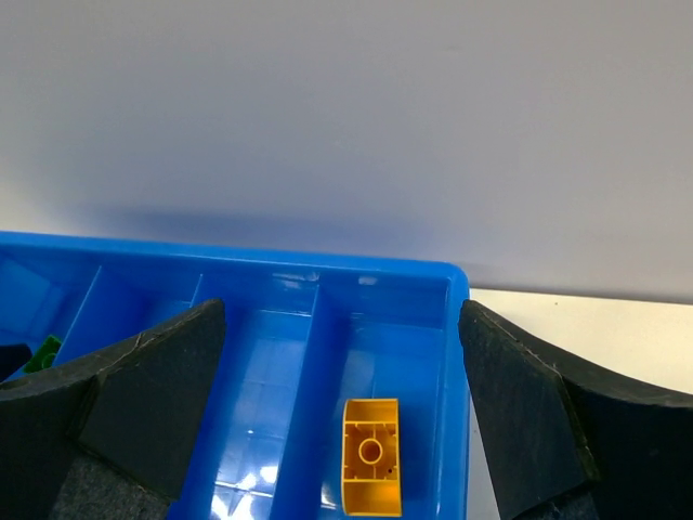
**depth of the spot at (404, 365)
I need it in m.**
0.297 m

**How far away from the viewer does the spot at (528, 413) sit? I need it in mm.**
88 mm

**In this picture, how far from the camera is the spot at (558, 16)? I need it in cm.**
14.9 cm

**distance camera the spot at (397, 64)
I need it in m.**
0.176 m

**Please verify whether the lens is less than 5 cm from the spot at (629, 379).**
No

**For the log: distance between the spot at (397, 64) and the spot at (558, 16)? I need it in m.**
0.061 m

